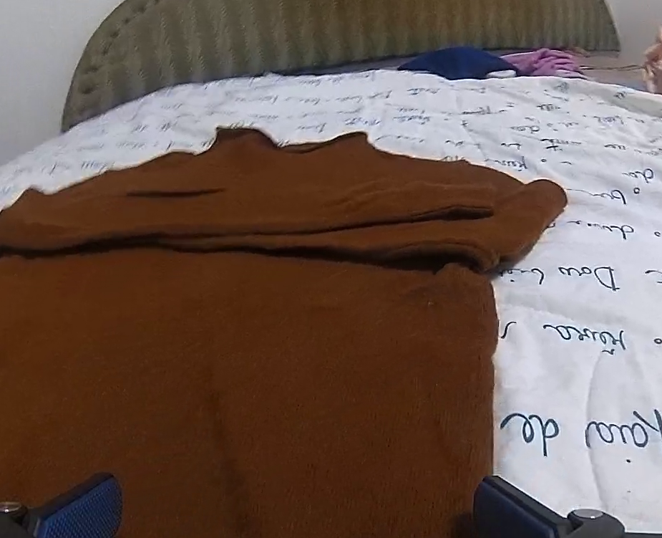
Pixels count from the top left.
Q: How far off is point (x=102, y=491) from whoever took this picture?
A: 4 in
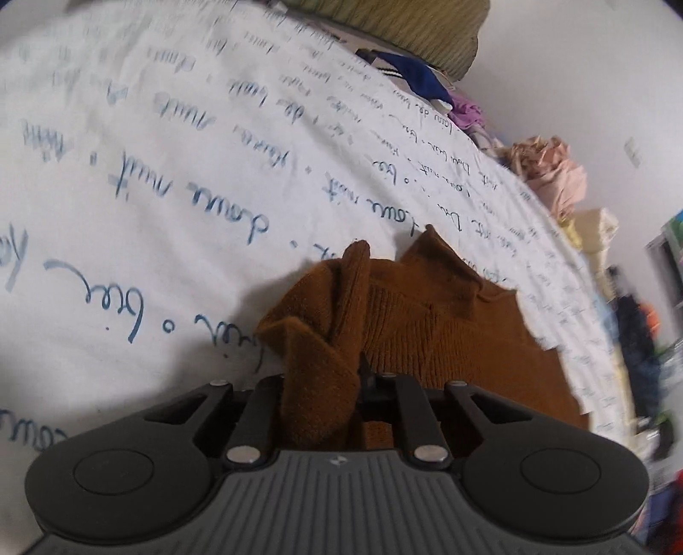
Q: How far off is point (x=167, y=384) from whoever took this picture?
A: 4 in
